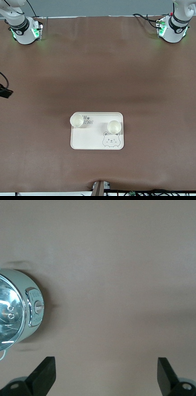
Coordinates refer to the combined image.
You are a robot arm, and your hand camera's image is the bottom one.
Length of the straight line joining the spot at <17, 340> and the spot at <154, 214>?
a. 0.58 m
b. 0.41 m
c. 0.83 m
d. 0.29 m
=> a
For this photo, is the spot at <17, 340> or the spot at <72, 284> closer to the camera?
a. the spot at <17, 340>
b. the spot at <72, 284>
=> a
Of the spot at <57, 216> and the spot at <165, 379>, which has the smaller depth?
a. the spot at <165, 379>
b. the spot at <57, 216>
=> a
